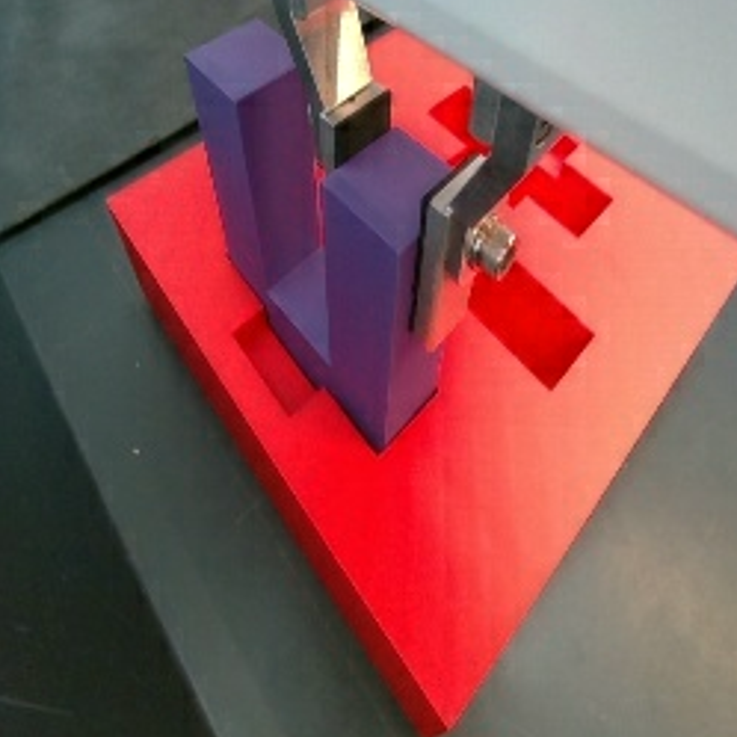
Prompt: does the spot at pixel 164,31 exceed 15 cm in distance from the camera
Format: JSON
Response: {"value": true}

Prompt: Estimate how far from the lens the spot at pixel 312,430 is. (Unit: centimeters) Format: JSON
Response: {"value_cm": 17.6}

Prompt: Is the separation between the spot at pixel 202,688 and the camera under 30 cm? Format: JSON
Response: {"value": true}

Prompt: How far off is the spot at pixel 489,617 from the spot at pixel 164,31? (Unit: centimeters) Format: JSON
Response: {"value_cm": 34.8}

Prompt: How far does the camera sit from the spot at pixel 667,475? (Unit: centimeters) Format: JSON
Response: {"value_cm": 23.2}

